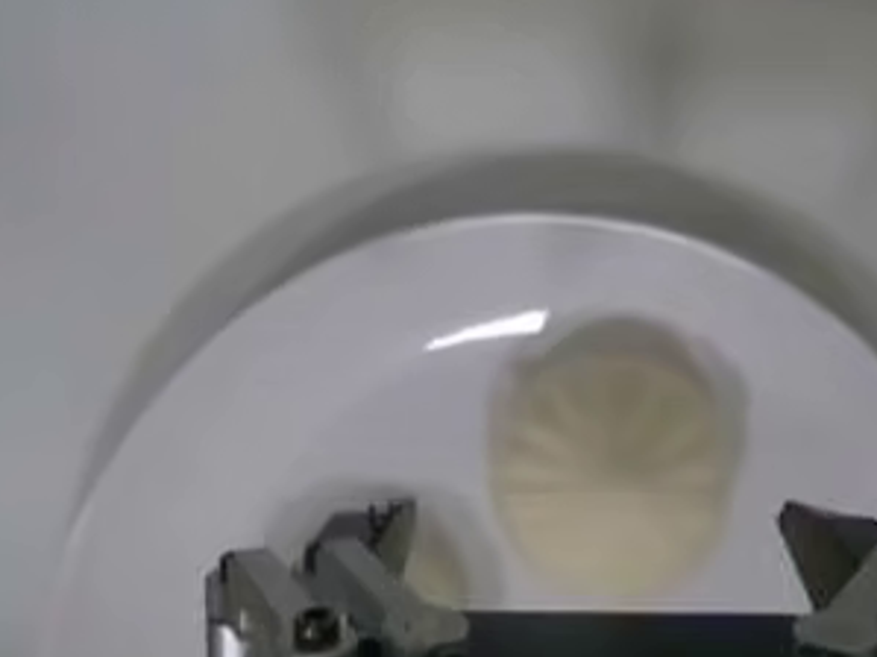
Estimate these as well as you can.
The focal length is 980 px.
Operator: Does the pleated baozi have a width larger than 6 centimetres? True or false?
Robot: true
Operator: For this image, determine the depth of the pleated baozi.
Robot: 32.5 centimetres
